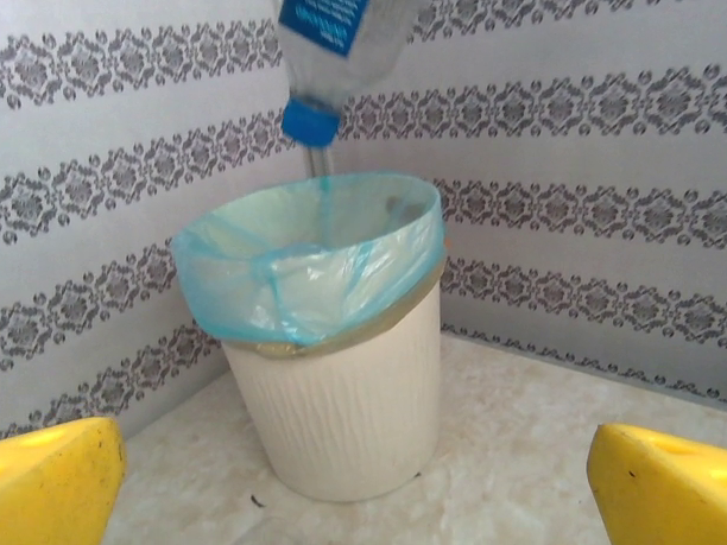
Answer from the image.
> Please tell me the depth of the point at (668, 68) as seen from the camera.
510 mm
> Depth to the point at (505, 449), please.
540 mm
> depth check: the point at (560, 146) beyond the bin at (348, 388)? True or false?
true
> What's the camera's distance to the point at (221, 270)?
369 mm
> What is the distance between the camera and the point at (490, 281)?
759 mm
> What's the depth of the point at (492, 13) in this frame?
590 mm
> The point at (397, 100) — depth?
722 mm
